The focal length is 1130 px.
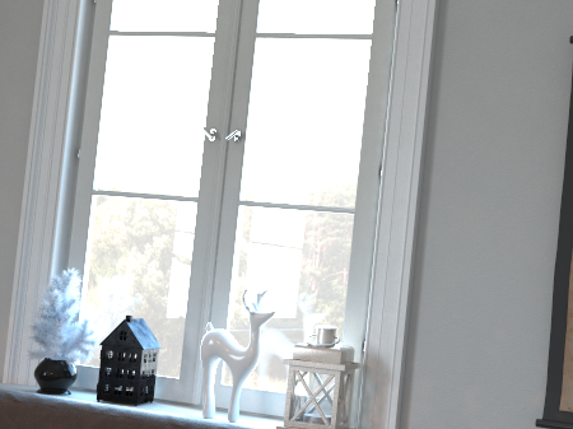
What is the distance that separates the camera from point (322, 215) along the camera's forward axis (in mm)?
3609

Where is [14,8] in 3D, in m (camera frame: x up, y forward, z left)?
(0.73, 4.14, 0.96)

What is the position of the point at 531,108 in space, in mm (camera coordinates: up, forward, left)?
(314, 3307, -726)

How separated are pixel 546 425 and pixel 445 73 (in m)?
1.10

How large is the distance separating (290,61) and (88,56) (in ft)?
2.60

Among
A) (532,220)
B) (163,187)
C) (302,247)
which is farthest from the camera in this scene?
(163,187)

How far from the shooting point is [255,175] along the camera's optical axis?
3.72 meters

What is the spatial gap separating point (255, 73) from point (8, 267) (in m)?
1.12

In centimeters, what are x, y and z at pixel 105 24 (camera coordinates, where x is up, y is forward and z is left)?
(66, 401, 63)

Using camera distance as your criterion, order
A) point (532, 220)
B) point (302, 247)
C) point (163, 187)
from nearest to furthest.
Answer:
point (532, 220), point (302, 247), point (163, 187)

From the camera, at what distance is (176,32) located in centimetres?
389

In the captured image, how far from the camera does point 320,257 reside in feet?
11.8

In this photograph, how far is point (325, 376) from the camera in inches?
131

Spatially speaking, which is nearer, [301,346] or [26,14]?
[301,346]

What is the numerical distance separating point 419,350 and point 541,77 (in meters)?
0.90

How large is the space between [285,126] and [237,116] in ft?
0.59

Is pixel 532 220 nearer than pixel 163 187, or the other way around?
pixel 532 220

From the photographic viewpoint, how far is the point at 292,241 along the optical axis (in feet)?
12.0

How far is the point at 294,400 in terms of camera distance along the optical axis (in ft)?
11.0

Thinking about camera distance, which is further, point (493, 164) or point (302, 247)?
point (302, 247)

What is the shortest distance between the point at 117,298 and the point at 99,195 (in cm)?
36

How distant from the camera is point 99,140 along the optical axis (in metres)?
3.99

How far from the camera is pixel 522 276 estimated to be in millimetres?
3274
